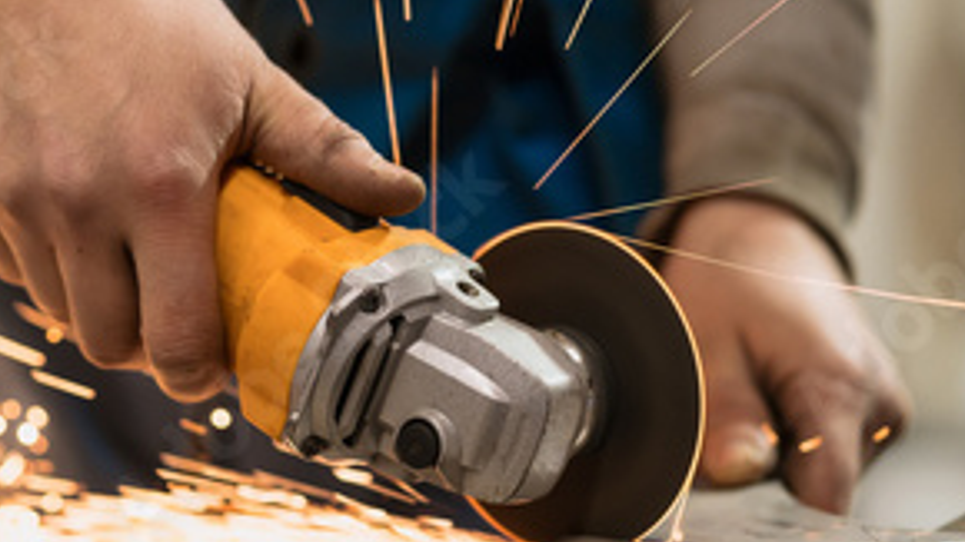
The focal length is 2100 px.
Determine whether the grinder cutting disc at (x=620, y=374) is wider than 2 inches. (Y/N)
Y
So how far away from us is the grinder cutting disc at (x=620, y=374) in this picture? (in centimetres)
Roughly 78.5 centimetres.
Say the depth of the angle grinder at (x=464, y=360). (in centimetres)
That's 73.4 centimetres.
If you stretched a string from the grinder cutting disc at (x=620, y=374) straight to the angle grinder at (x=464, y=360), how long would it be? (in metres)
The distance is about 0.080 metres.
